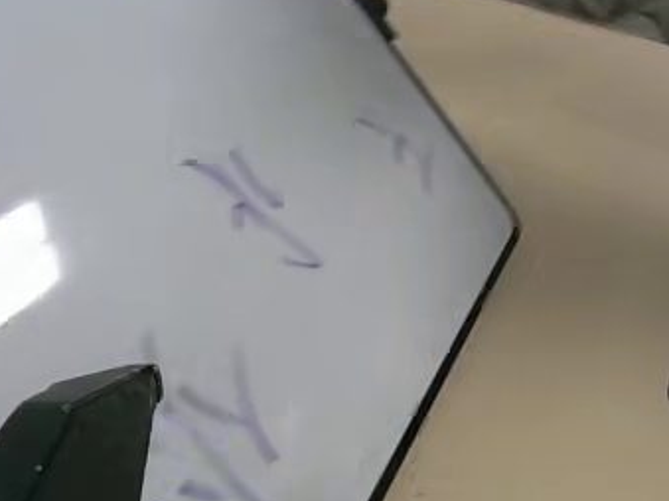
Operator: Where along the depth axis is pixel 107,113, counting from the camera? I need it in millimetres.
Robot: 221
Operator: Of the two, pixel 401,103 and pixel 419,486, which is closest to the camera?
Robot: pixel 419,486
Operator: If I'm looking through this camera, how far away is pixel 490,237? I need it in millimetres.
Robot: 342
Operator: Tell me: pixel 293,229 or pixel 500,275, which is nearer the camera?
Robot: pixel 293,229
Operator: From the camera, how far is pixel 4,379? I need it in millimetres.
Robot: 167
